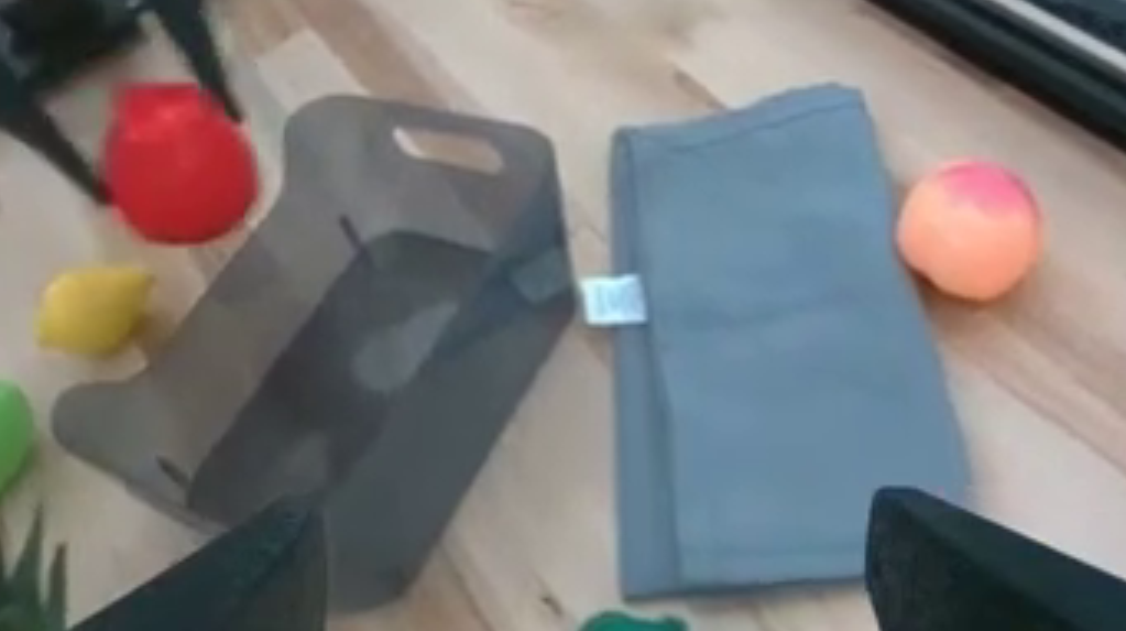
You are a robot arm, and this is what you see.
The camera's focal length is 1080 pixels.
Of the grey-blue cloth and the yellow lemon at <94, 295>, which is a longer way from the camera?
The yellow lemon
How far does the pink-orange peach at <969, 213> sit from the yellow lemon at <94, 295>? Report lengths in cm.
39.0 centimetres
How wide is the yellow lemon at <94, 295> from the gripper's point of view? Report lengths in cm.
4.7 centimetres
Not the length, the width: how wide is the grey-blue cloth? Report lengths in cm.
12.0 centimetres
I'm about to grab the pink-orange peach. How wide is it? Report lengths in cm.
5.1 centimetres
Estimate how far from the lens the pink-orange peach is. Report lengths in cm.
39.6 centimetres
